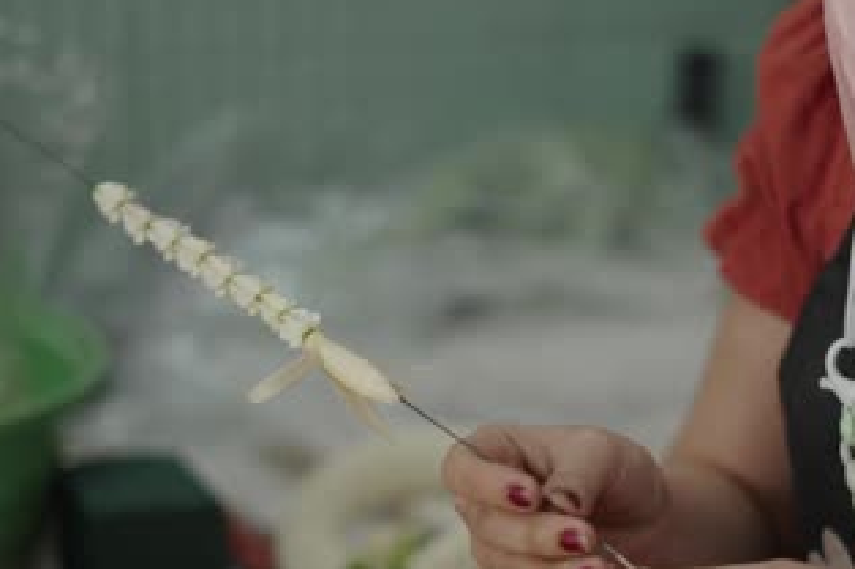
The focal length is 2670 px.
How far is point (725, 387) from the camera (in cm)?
132.9
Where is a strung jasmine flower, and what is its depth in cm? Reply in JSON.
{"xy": [257, 306], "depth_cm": 108.9}
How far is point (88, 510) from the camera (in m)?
1.600
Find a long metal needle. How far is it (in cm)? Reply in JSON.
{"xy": [404, 401], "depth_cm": 105.1}
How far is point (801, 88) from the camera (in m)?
1.265
